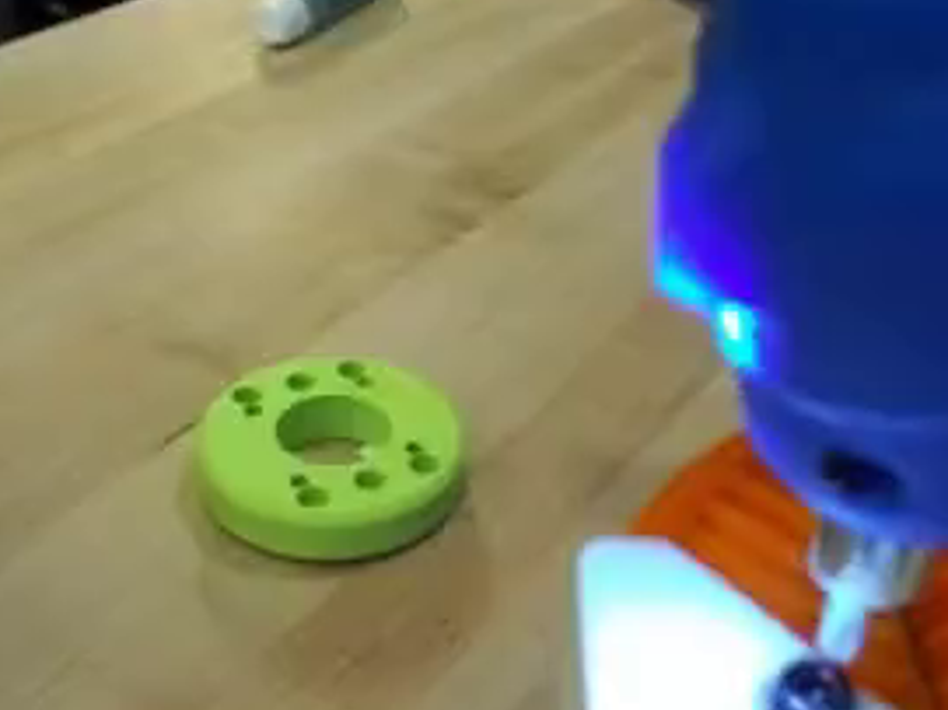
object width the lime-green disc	3 in
